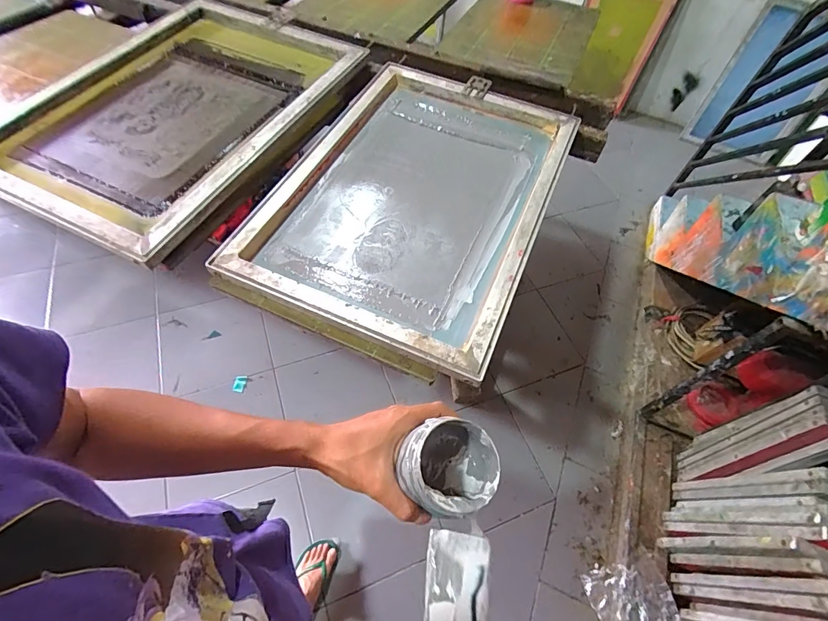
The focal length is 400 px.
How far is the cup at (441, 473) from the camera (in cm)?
35.9
